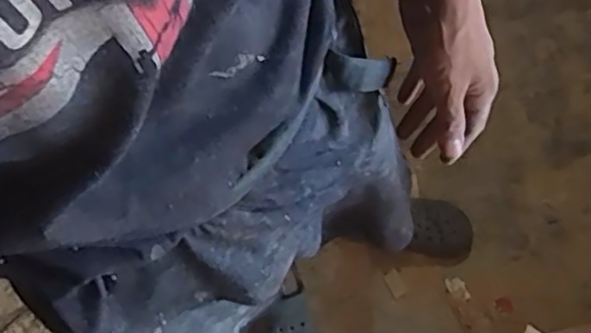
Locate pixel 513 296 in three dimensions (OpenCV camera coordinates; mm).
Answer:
(428, 255, 1232)

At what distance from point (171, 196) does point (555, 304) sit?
105.3 centimetres

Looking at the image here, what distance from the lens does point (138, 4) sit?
22.5 centimetres

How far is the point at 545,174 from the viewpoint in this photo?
52.12 inches

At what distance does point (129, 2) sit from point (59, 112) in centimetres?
5.9

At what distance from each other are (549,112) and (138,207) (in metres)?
1.239

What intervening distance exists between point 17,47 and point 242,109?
0.140 m

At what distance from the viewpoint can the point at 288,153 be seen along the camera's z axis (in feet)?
1.475

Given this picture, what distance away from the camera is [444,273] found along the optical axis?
129.4 centimetres

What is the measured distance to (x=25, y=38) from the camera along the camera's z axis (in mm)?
212

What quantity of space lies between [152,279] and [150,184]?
15.6cm

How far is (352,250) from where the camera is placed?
4.454 feet

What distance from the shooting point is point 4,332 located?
4.627ft

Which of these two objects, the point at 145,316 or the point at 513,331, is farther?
the point at 513,331

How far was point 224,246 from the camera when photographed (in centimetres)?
46.6

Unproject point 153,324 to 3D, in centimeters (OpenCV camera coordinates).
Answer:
(-10.3, 11.8, 49.9)

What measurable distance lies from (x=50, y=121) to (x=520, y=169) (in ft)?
4.020

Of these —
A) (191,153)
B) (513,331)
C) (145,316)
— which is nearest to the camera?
(191,153)

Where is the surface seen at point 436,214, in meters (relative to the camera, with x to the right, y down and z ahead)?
(0.293, 0.099, 1.314)

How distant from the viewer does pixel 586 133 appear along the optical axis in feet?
4.378

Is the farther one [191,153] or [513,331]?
[513,331]

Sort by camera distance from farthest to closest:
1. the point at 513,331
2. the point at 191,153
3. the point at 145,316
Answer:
the point at 513,331 > the point at 145,316 > the point at 191,153
